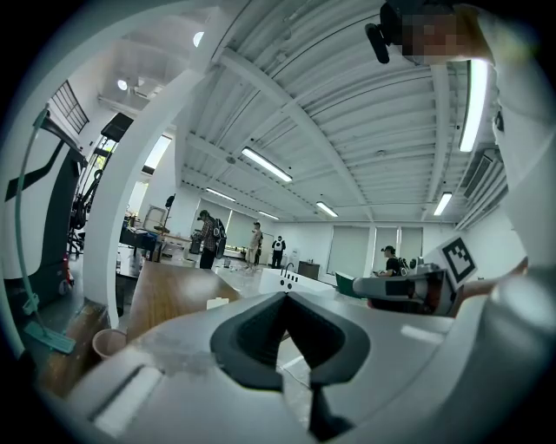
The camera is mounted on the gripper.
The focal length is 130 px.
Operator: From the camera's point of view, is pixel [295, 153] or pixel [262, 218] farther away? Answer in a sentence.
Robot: I think pixel [262, 218].
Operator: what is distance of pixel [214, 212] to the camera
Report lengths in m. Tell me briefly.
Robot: About 5.17 m.
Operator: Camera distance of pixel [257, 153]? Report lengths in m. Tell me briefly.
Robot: 2.13 m or so.
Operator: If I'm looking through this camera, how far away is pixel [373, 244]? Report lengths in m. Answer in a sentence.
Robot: It's about 4.04 m away.
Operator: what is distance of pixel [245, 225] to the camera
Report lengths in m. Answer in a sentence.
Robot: It's about 5.30 m away.
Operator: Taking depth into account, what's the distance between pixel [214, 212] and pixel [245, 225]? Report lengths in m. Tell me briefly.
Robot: Close to 1.46 m.
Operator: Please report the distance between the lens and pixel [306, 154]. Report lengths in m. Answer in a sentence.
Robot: Its depth is about 2.33 m.
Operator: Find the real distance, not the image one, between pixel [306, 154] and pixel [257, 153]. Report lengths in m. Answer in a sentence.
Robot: The distance is about 0.93 m.
